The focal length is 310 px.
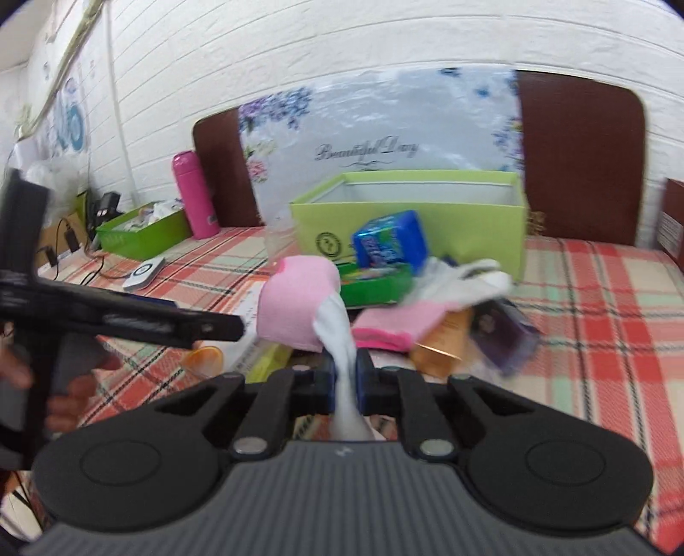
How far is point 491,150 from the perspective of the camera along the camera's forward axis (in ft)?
1.267

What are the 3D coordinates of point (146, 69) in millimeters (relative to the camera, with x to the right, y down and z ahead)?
(-516, -547, 584)

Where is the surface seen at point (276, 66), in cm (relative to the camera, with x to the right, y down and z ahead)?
(-11.9, -37.9, 47.3)

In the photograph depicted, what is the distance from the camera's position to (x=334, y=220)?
368mm

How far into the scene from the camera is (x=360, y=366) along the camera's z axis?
108 mm

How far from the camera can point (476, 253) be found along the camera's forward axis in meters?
0.312

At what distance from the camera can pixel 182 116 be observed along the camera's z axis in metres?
0.615

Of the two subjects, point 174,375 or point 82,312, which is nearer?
point 82,312

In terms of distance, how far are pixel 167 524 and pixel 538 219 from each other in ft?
1.645

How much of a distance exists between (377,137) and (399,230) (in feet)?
0.779

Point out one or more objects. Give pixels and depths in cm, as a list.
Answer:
- pink cuff [299,308]: 15.2 cm
- dark-green tray [141,231]: 55.3 cm

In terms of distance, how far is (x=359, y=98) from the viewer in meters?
0.430

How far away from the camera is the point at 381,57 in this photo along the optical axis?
0.402m

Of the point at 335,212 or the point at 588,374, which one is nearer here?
the point at 588,374

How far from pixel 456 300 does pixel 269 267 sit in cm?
29.2

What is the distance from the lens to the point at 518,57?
1.039 ft

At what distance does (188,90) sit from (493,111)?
0.631 m
